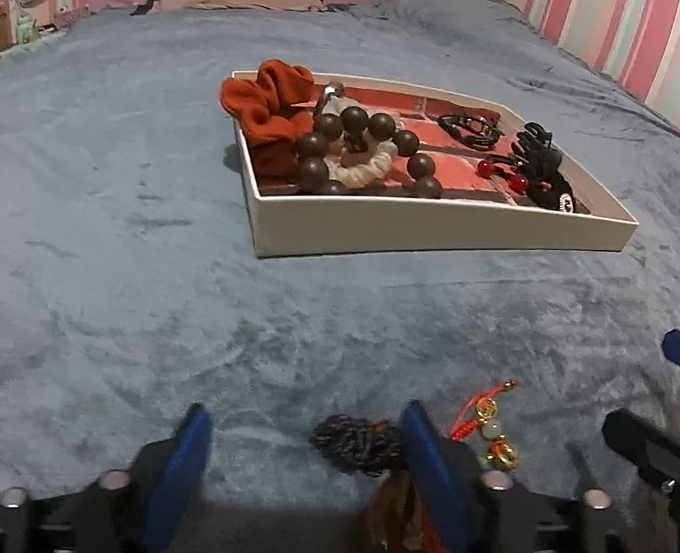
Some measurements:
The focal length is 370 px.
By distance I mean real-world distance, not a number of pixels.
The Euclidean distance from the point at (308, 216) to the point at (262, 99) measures 101 millimeters.
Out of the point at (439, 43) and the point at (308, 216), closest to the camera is the point at (308, 216).
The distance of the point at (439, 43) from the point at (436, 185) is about 1095 millimeters.
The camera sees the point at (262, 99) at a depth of 212 millimeters.
